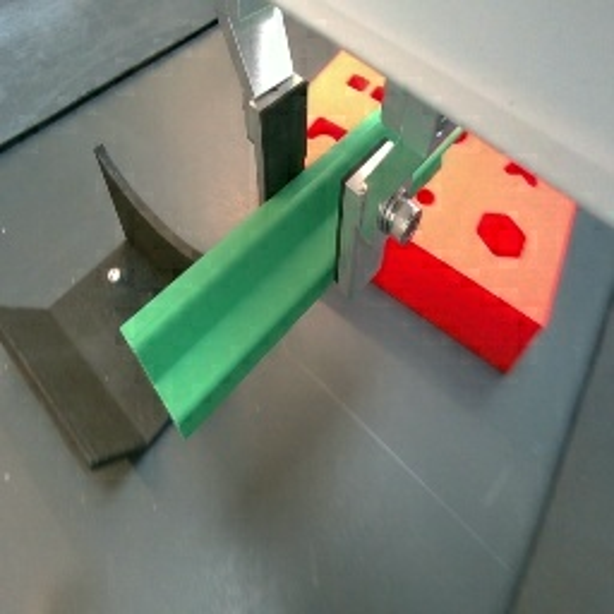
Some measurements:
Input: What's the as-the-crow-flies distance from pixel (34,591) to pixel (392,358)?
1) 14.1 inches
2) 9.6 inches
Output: 2
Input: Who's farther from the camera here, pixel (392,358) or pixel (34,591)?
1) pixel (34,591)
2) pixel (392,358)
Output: 2
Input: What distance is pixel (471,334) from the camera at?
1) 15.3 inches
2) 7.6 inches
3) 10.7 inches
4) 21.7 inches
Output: 3
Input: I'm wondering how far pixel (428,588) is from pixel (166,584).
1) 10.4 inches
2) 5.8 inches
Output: 2
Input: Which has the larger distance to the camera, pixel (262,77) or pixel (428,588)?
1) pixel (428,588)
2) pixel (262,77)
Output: 1
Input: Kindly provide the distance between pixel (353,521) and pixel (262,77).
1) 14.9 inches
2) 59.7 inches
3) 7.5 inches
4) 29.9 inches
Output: 3
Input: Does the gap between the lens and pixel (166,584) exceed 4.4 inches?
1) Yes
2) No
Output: 1
